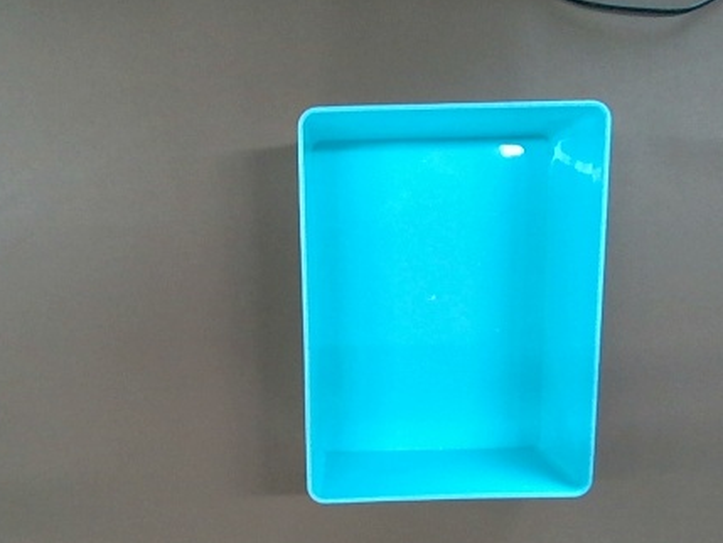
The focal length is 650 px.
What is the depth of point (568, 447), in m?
0.581
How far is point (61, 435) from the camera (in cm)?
64.6
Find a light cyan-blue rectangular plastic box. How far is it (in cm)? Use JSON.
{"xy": [452, 218], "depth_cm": 60.9}
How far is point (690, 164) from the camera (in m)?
0.599
